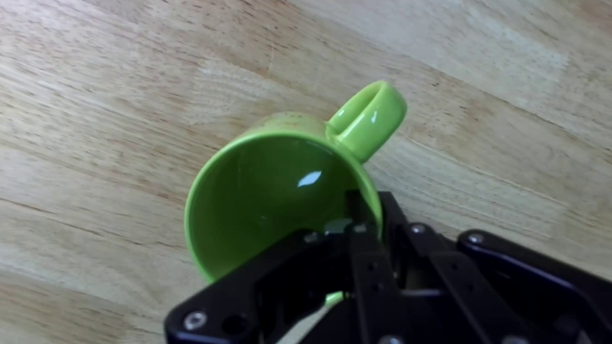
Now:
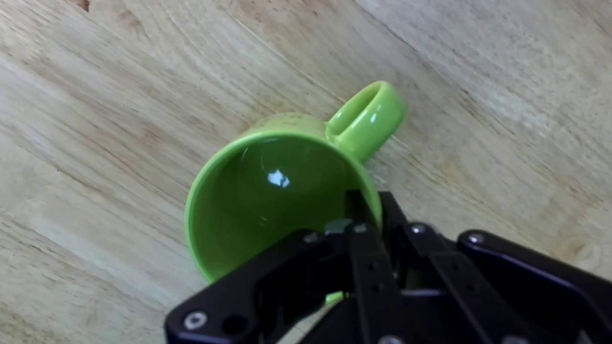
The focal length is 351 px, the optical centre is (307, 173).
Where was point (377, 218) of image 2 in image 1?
on the gripper
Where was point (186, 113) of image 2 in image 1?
hidden
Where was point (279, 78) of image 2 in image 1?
[453, 176]
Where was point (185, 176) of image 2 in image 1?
hidden
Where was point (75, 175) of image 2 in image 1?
hidden
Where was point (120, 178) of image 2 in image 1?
hidden
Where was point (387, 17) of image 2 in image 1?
[537, 108]
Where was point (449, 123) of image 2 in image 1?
[598, 177]
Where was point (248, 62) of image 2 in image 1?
[426, 170]
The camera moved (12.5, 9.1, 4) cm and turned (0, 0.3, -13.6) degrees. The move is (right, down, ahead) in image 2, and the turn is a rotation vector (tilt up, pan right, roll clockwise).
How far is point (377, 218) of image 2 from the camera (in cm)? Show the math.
Same point in image 1: it moves with the camera, so can't triangulate
Depth ≈ 15.0 cm
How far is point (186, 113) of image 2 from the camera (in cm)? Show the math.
Same point in image 1: hidden, so can't triangulate
Depth ≈ 23.4 cm
